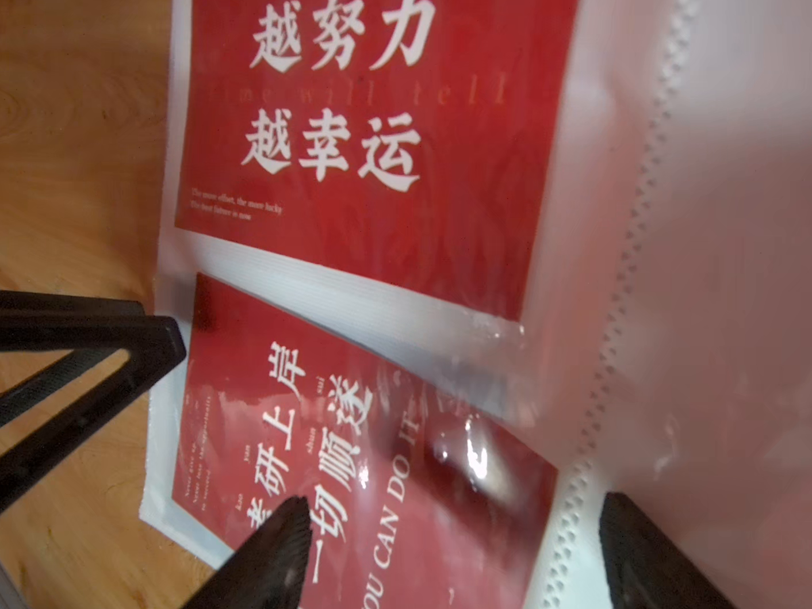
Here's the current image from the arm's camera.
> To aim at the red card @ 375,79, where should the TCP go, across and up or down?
Translate 1.1 inches left and 3.6 inches up.
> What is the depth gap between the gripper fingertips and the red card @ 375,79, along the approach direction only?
That'd be 2.8 inches.
